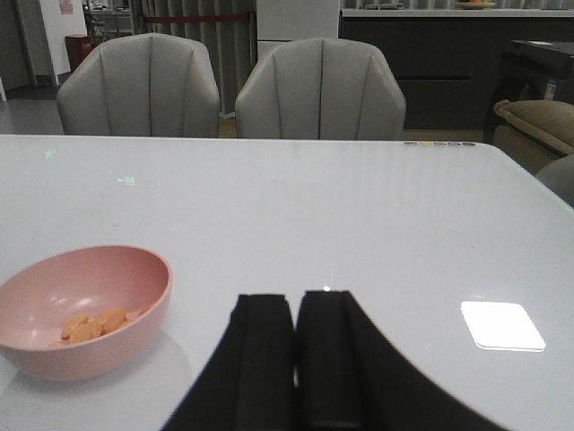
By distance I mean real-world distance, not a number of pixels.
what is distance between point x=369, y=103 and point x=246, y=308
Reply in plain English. The 3D distance between point x=369, y=103 and point x=246, y=308 comes to 119.3 centimetres.
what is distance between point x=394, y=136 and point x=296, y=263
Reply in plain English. The 3D distance between point x=394, y=136 and point x=296, y=263 comes to 80.0 centimetres.
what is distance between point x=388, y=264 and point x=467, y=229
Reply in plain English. The 3D distance between point x=388, y=264 and point x=467, y=229 comes to 14.2 centimetres.
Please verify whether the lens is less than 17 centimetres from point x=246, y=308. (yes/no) yes
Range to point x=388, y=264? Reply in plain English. Point x=388, y=264 is at a depth of 48.5 centimetres.
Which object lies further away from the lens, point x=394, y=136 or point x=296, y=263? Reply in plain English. Between point x=394, y=136 and point x=296, y=263, the one lying at greater depth is point x=394, y=136.
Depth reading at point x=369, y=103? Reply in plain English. Point x=369, y=103 appears at a camera distance of 123.4 centimetres.
